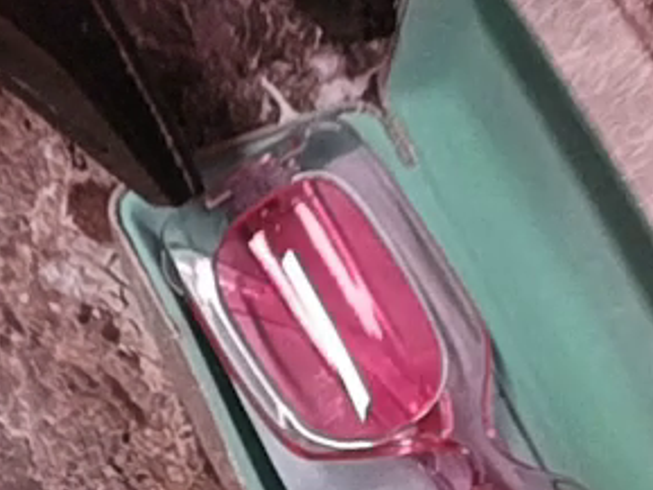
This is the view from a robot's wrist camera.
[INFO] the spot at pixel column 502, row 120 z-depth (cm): 13.9
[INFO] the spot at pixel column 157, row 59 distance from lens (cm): 19.0
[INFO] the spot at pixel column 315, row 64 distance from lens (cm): 19.7
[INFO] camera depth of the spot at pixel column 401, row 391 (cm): 13.6
